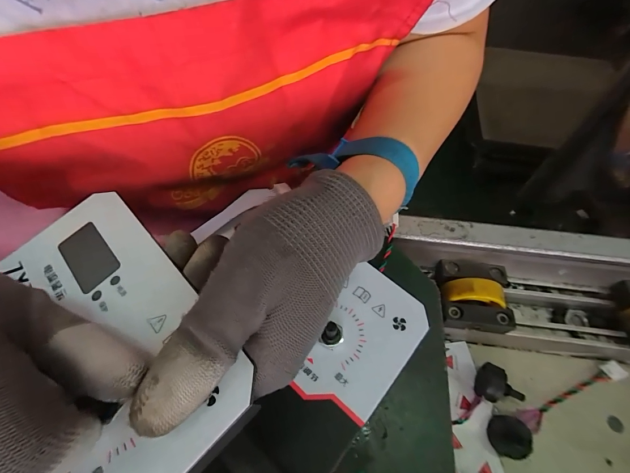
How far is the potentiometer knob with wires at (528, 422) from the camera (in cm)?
25.1
